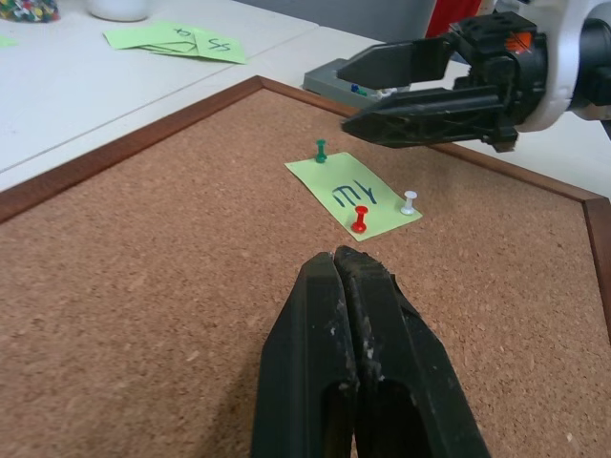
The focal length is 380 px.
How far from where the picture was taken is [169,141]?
0.771ft

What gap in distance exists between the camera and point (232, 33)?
18.88 inches

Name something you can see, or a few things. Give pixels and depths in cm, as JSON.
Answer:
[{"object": "green note", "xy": [353, 196], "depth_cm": 22.0}]

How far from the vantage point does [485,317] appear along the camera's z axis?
166mm

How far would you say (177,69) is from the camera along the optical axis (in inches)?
14.08

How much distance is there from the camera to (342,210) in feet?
0.685

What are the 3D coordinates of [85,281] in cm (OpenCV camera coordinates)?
(-8.7, 1.9, 14.7)

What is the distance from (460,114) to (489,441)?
5.58 inches

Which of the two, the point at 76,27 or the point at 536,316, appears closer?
the point at 536,316

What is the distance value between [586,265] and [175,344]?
0.710 ft

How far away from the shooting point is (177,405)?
4.64 inches

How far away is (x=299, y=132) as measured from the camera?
10.73 inches

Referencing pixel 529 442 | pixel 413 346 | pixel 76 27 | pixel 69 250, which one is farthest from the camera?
pixel 76 27

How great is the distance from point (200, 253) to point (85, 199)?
6.8cm

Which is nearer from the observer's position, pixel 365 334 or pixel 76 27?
pixel 365 334

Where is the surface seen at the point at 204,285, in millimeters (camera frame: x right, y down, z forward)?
(-41, 22, 155)

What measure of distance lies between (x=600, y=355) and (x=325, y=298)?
6.17 inches

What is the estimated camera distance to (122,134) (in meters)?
0.250
